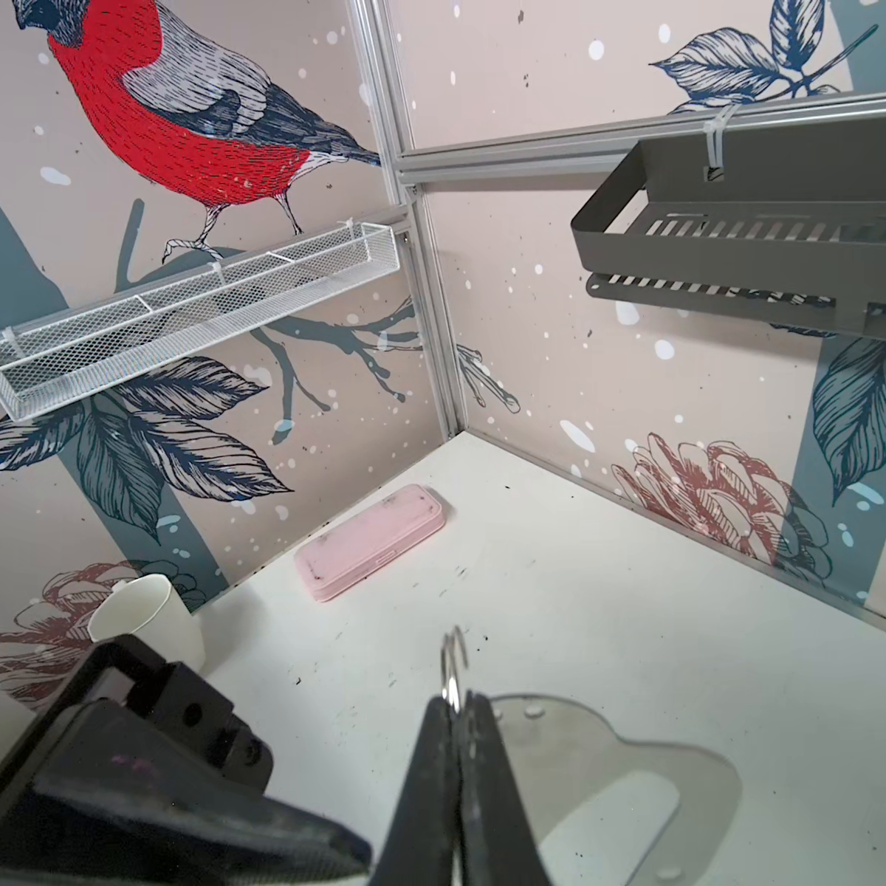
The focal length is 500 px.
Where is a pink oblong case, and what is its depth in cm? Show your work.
Pixel: (360, 545)
Endpoints: (303, 580), (435, 499)
Span in the image = √((435 - 303)² + (580 - 499)²) = 155 px
Actual span ≈ 20.2 cm
Distance from the camera = focal length · actual span / span in the image = 500 · 20.2 / 155 = 65.2 cm
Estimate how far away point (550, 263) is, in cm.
64.3
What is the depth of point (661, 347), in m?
0.581
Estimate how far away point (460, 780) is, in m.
0.074
